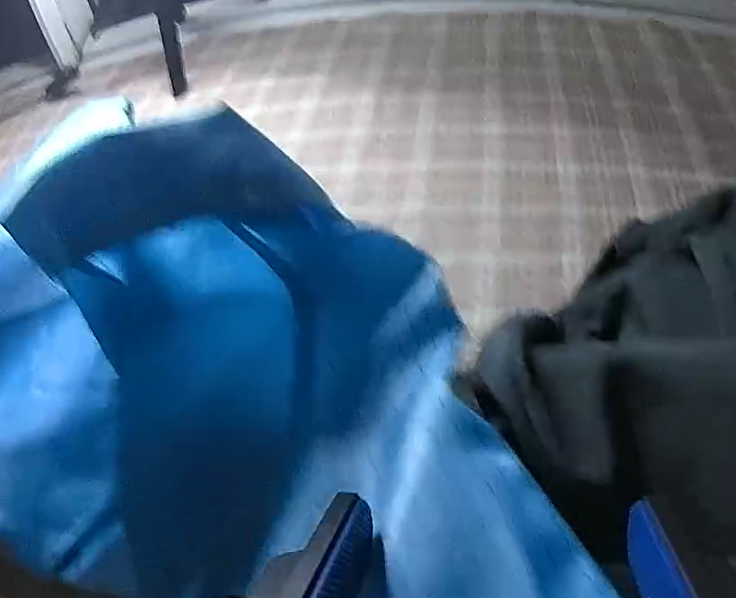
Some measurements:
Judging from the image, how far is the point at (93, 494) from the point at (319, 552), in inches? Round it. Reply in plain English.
The point at (319, 552) lies at a distance from the point at (93, 494) of about 4 inches.
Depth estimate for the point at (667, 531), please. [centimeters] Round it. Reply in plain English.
The point at (667, 531) sits 8 centimeters from the camera.
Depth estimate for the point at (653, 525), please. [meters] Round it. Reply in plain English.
In this image, the depth of the point at (653, 525) is roughly 0.09 meters.
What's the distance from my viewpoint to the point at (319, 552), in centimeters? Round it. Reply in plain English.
The point at (319, 552) lies at roughly 9 centimeters from the camera.
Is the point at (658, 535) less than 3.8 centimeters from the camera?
no
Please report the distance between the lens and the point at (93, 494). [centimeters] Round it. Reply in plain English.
Looking through the camera, the point at (93, 494) is about 15 centimeters away.
